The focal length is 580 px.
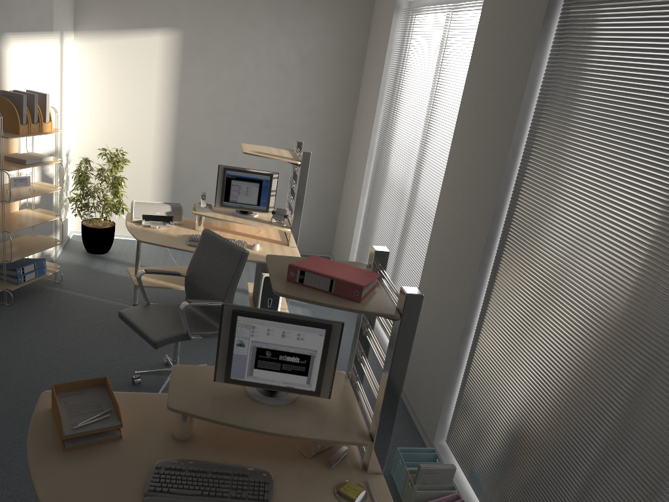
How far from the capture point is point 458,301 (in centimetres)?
366

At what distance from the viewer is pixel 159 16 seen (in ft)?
19.3

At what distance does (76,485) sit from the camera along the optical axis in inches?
83.7

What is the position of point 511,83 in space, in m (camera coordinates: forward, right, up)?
(3.25, 1.00, 0.94)

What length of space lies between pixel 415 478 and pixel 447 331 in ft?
3.17

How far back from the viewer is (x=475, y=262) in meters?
3.48

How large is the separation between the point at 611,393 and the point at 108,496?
200 cm

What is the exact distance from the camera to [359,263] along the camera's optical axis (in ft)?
8.78

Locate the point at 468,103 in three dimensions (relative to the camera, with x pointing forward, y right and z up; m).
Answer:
(3.78, 0.87, 0.96)

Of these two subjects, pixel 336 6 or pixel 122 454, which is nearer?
pixel 122 454

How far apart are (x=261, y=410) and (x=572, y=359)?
1.42m

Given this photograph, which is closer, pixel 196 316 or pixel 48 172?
pixel 196 316

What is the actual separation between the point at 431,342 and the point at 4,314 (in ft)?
11.0

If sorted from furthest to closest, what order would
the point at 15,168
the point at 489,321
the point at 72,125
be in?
the point at 72,125 > the point at 15,168 > the point at 489,321

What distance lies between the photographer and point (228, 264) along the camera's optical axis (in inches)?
152

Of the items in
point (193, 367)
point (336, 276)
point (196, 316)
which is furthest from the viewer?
point (196, 316)

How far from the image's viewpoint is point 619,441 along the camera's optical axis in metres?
2.31

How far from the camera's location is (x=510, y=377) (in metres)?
3.13

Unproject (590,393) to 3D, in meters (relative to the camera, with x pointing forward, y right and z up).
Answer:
(2.50, 1.11, -0.62)

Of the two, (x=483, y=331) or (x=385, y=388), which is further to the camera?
(x=483, y=331)

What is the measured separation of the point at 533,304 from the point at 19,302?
161 inches

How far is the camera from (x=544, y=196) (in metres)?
2.96

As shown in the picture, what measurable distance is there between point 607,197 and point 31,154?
4402 mm
